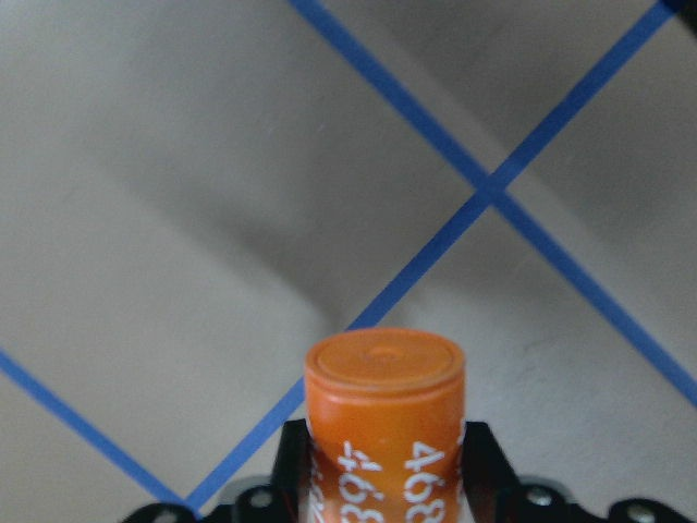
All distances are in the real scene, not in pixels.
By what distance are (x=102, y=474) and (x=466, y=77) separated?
0.288m

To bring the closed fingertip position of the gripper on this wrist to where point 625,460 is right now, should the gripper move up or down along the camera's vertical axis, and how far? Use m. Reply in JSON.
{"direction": "down", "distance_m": 0.051}

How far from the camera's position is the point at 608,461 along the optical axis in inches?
10.83

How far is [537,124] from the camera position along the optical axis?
0.797 ft

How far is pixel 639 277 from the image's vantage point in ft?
0.839

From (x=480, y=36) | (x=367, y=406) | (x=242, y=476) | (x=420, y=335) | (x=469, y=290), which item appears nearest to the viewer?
(x=367, y=406)

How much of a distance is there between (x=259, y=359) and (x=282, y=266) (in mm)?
52

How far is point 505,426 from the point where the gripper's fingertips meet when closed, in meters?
0.136

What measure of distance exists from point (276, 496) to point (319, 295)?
0.504ft

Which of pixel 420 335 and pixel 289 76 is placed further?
pixel 289 76

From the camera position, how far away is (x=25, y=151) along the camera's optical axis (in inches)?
9.83

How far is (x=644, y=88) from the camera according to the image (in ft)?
0.782

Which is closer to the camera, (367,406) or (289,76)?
(367,406)

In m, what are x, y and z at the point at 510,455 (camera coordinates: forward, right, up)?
(0.276, 0.086, -0.107)

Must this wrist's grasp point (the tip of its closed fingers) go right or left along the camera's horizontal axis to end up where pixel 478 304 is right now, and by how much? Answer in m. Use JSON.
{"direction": "right", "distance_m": 0.053}

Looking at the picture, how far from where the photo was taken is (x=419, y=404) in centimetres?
13.4

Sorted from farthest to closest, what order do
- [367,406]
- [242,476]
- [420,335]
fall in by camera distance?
1. [242,476]
2. [420,335]
3. [367,406]

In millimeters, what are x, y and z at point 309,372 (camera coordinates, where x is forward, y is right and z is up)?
(148, -13, -33)

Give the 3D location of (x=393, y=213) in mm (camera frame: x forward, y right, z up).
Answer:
(252, 20, 24)

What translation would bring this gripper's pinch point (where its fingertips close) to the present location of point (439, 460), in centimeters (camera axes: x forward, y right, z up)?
(-2.1, 1.2, 0.3)

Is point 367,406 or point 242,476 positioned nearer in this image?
point 367,406

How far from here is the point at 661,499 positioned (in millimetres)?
279

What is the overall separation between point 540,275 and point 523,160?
58 millimetres

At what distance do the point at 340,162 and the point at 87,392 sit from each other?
0.605 feet

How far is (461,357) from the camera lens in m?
0.151

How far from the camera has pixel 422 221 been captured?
25.3 cm
